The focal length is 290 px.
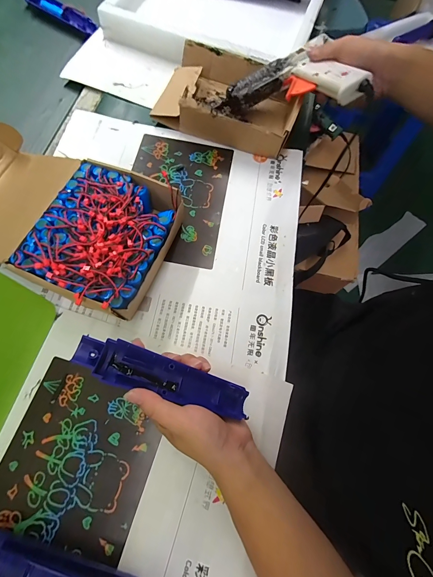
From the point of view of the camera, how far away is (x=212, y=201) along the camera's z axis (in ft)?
1.39

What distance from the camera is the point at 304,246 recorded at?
85.8 cm

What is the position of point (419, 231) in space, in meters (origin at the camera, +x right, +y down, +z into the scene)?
(0.878, -0.247, 1.249)

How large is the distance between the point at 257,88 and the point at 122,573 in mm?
605

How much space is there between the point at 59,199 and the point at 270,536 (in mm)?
406

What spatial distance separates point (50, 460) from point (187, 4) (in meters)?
0.82

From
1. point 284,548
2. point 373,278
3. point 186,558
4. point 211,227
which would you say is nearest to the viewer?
point 284,548

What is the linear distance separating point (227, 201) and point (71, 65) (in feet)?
1.19

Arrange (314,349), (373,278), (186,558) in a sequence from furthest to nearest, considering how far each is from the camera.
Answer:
(373,278)
(314,349)
(186,558)

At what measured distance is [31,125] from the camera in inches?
17.71

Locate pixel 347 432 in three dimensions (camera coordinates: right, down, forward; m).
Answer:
(0.178, 0.197, 0.395)

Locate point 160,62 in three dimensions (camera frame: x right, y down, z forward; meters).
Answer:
(-0.100, -0.402, 0.514)

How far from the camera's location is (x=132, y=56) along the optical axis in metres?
0.52

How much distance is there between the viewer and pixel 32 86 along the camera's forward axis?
0.49 m

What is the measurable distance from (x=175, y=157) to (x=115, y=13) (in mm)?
272

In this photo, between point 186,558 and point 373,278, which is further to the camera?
point 373,278

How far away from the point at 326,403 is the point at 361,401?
50 mm

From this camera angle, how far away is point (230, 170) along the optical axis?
446 mm

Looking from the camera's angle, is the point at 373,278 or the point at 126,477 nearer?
the point at 126,477

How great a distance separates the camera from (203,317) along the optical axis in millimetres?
362

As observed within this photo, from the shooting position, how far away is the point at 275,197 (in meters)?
0.43

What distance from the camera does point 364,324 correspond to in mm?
456

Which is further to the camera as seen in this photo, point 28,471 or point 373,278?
point 373,278
